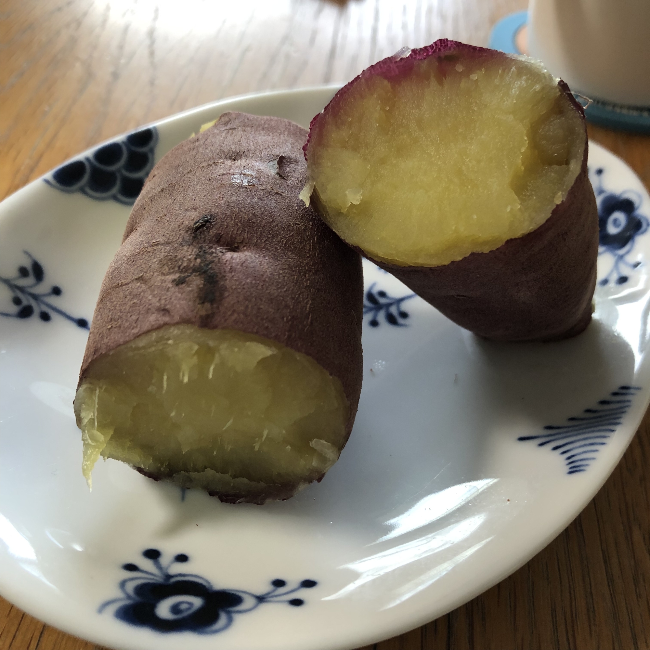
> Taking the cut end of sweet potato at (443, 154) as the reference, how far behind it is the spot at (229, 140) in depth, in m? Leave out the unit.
0.036
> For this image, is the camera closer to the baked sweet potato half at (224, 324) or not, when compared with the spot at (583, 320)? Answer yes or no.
Yes
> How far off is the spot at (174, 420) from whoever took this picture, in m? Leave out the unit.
0.178
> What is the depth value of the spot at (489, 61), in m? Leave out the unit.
0.171
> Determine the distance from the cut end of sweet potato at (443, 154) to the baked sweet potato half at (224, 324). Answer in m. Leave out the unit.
0.053
